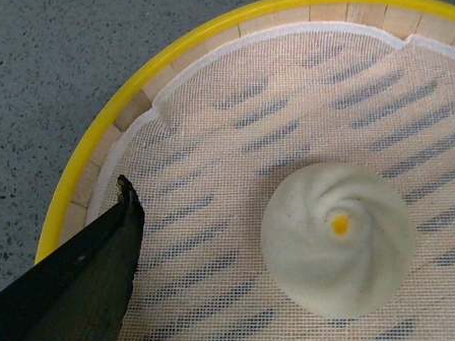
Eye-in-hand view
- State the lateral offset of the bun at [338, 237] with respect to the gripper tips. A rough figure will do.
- right 14 mm
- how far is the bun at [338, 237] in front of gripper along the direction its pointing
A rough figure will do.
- 21 mm
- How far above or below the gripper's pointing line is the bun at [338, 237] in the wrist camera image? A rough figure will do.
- down 32 mm
